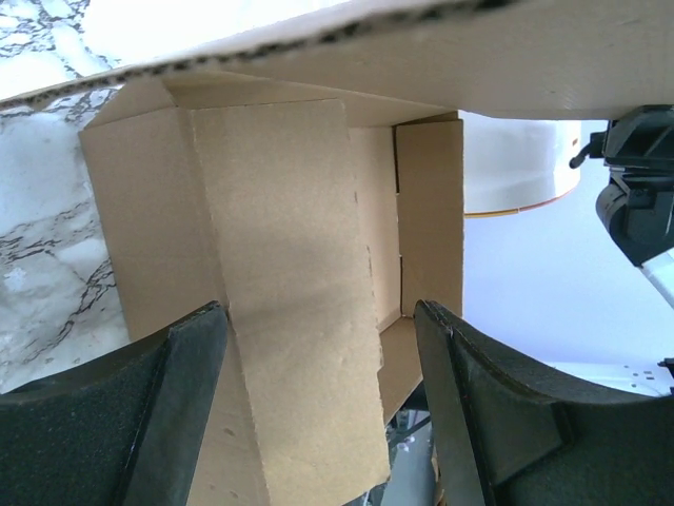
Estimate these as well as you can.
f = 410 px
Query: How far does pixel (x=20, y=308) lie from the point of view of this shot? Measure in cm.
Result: Roughly 14.4 cm from the viewpoint.
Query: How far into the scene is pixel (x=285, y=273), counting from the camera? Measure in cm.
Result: 15.5 cm or so.
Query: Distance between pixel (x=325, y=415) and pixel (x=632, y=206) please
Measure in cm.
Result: Roughly 37.1 cm.
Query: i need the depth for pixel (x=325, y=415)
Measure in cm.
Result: Approximately 17.3 cm.
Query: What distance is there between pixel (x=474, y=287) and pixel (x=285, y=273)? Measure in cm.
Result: Straight line: 75.4 cm.
